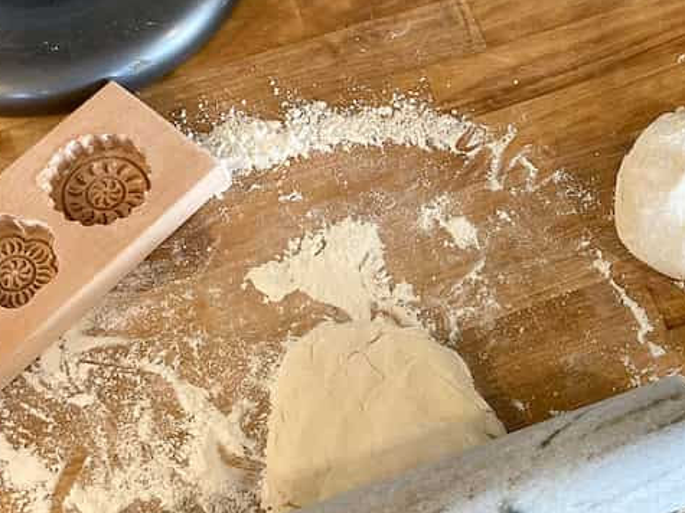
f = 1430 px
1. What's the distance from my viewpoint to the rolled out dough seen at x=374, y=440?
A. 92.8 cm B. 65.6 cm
B. 65.6 cm
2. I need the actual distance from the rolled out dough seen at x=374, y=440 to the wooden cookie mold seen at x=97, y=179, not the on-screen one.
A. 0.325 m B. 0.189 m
B. 0.189 m
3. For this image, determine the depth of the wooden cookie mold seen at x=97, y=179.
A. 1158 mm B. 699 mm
B. 699 mm
